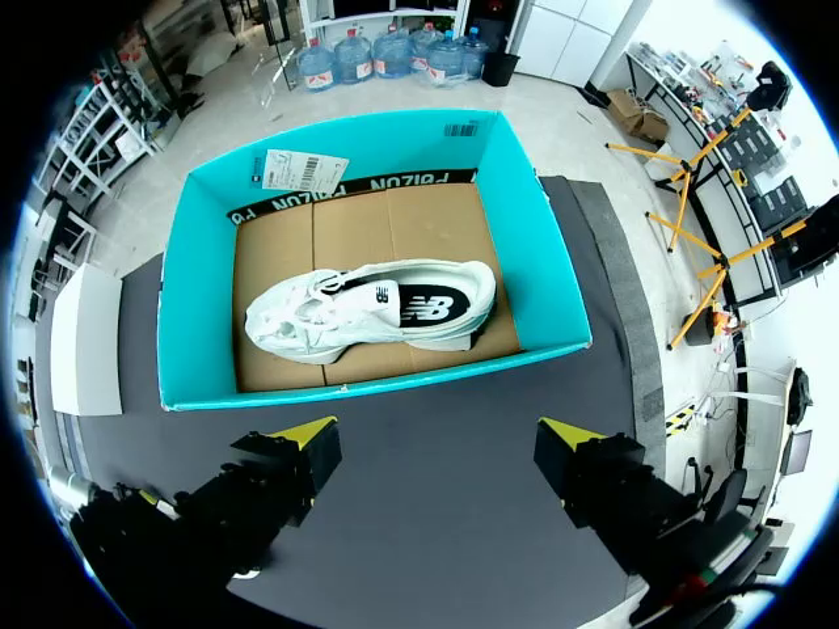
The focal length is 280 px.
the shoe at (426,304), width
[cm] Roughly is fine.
about 8 cm
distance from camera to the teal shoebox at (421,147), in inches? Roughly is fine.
about 12 in
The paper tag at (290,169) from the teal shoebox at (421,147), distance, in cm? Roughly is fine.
about 17 cm
